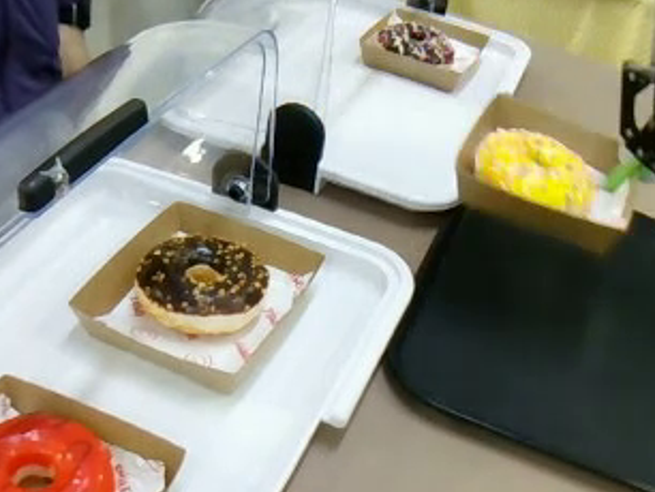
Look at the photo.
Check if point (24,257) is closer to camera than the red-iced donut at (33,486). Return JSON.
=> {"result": false}
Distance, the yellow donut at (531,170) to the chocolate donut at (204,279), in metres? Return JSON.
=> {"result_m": 0.259}
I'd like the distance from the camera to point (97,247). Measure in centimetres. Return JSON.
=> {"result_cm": 59.5}
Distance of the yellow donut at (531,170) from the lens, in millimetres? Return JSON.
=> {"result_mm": 578}
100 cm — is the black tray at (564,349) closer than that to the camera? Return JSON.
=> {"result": true}
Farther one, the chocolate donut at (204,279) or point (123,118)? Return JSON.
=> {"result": "chocolate donut at (204,279)"}
